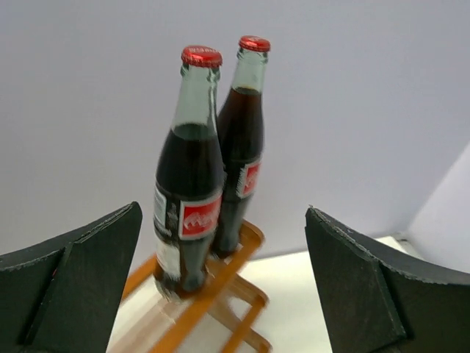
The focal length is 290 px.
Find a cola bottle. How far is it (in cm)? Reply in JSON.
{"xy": [189, 169], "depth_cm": 23.4}
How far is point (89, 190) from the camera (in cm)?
49.5
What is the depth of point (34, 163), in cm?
43.7
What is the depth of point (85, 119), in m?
0.421
